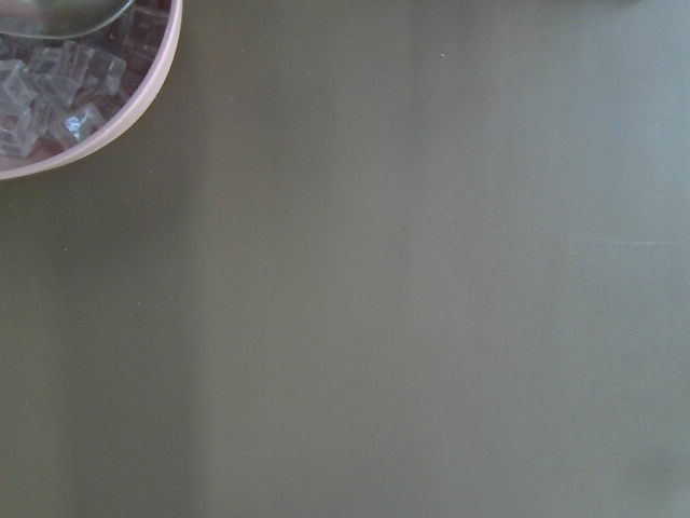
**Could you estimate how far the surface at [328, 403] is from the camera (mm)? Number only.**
359

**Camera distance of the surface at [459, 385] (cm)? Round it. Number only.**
37

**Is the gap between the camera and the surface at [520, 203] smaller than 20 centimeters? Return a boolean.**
false

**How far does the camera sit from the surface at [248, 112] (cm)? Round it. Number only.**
34

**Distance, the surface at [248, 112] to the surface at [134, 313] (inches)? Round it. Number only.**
6

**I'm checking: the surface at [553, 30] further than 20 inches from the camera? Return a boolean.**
false

